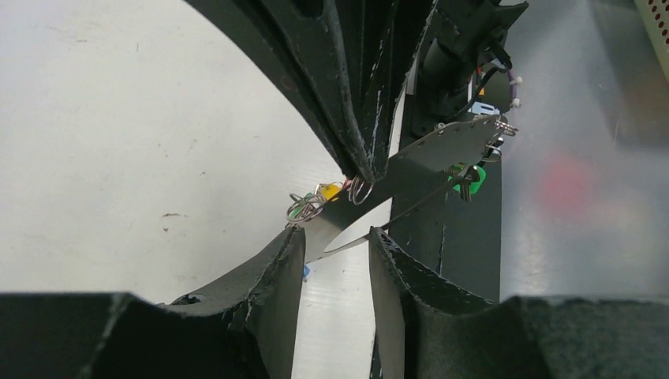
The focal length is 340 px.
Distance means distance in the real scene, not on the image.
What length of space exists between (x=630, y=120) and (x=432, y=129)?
0.291m

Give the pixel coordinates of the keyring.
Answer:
(442,145)

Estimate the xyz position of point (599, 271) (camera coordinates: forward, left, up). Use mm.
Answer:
(382, -294, -88)

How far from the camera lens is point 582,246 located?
391mm

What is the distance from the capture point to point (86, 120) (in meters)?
0.376

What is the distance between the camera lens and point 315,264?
0.350 m

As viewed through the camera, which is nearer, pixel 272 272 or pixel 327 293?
pixel 272 272

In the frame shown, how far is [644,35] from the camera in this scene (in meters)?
0.515

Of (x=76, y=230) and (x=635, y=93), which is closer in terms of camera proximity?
(x=76, y=230)

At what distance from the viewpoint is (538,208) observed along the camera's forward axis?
0.402 m

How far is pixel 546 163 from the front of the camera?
0.425 meters

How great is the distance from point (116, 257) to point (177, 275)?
0.063 m

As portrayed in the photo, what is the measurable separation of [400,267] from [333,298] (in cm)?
25.8

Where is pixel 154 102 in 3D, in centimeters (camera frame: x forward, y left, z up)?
(39.2, 21.3, 10.4)

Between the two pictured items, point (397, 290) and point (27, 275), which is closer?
point (397, 290)

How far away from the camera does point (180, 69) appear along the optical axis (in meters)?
0.410

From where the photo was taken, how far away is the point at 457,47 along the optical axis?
13.58 inches

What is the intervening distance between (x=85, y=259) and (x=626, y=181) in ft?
2.043
